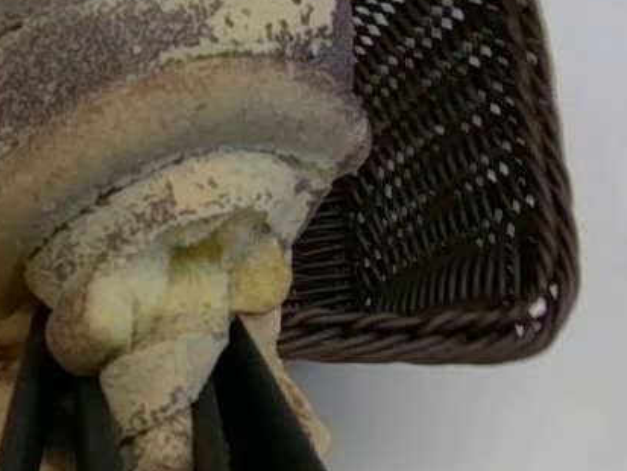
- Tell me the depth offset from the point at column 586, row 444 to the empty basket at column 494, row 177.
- About -0.066m.
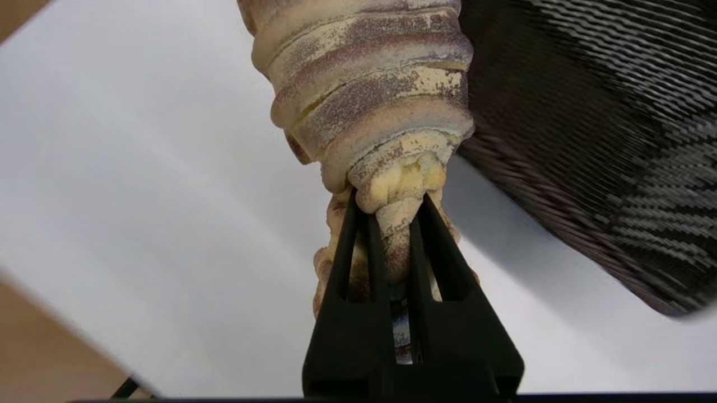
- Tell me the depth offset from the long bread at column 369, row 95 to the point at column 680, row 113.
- About 0.210m.
